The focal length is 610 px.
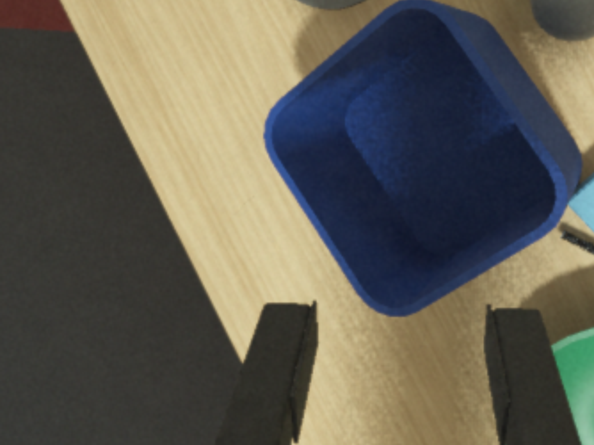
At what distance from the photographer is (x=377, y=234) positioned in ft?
1.007

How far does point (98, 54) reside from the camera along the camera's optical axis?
1.387 feet

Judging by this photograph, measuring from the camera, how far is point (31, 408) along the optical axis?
2.134 ft

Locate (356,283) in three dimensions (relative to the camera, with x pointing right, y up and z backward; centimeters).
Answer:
(2.7, -2.7, -27.3)

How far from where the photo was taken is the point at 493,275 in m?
0.322

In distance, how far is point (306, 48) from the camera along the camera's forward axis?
13.60 inches

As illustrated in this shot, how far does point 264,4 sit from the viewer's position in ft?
1.156

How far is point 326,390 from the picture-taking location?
39.4cm

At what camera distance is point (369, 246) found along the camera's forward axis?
29.4cm

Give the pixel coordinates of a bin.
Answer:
[422,153]
